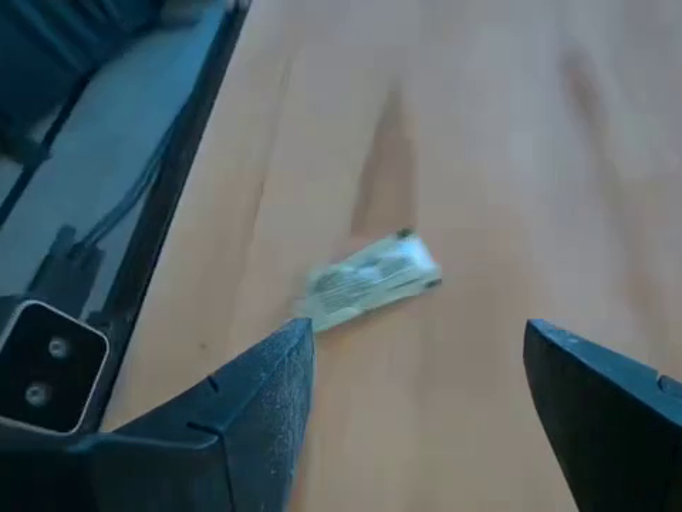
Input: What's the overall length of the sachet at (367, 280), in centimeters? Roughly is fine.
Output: 7 cm.
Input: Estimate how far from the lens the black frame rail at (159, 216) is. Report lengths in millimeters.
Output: 269 mm.
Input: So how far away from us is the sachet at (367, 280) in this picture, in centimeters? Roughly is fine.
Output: 20 cm.
